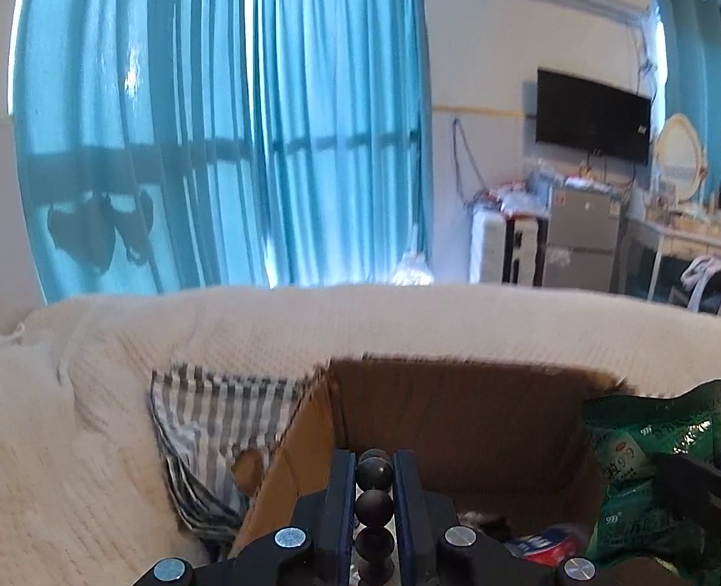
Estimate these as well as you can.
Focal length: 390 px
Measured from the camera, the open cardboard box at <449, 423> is 26.3 centimeters away.
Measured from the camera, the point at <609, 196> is 154.7 centimeters away.
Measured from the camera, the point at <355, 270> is 228.3 centimeters away.
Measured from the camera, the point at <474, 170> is 193.7 centimeters away.
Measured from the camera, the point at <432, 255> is 212.2 centimeters away.
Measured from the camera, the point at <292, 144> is 206.0 centimeters away.
